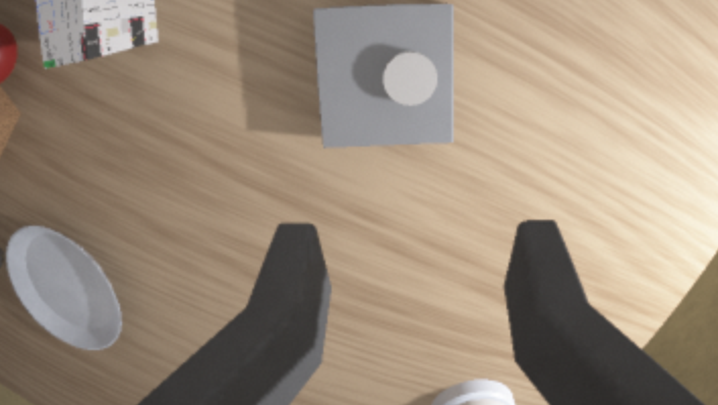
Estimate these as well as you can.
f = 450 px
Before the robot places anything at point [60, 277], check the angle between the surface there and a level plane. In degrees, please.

0°

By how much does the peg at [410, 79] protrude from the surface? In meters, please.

0.008 m

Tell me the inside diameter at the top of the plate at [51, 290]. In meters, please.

0.144 m

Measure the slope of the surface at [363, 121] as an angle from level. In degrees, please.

0°

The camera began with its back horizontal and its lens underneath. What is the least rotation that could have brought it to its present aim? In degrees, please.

25°

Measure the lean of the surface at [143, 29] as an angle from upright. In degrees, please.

0°

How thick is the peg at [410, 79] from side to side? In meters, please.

0.034 m

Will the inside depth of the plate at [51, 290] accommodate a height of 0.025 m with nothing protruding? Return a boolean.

false

